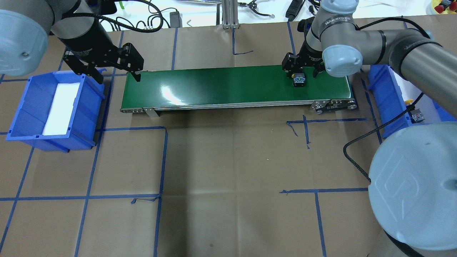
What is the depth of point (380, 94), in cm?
85.3
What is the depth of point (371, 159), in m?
0.296
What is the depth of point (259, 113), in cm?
90.0
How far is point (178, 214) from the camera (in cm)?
77.1
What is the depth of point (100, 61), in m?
0.515
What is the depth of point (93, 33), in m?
0.438
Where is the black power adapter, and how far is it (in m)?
(176, 20), 1.208 m
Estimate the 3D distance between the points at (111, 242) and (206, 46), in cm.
78.4
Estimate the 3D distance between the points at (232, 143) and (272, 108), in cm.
19.7
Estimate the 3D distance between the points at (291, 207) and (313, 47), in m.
0.470
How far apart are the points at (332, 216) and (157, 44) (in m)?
0.921
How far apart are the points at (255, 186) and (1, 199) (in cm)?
83.5
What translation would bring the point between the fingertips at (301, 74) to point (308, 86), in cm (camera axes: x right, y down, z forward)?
2.9, 4.1, 1.1
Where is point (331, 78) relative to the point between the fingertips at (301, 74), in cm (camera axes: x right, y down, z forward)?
11.0, 1.1, 1.7
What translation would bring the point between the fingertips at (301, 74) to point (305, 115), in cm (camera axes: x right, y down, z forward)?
2.6, 13.7, 3.9
